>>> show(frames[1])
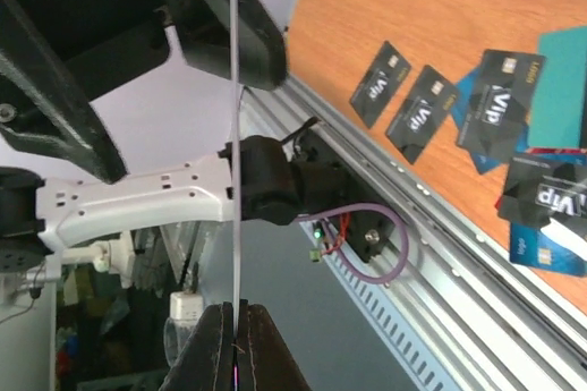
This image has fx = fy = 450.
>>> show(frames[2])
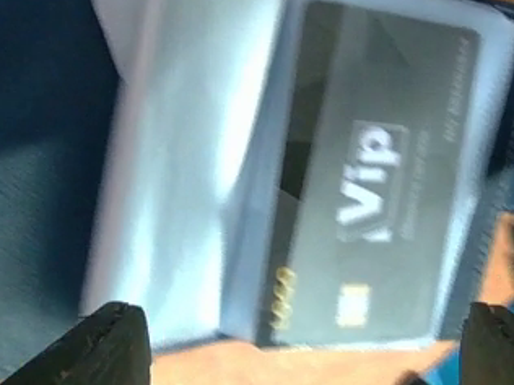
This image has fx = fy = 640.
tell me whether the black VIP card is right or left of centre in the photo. right
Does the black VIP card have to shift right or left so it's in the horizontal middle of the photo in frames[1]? left
